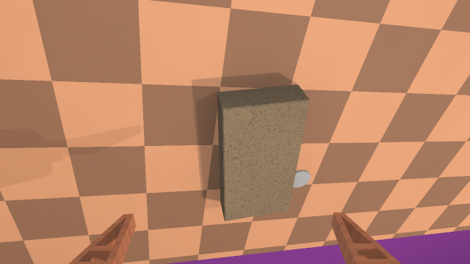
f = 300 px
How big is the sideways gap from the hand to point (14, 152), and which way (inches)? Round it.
Left: 6 inches.
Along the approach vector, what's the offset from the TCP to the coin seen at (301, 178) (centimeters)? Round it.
About 14 centimeters.
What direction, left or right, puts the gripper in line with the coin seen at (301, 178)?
Right.
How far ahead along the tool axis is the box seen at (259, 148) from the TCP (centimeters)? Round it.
About 10 centimeters.
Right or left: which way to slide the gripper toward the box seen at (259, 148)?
Right.
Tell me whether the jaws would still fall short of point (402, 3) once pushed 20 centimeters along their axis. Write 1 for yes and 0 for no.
0
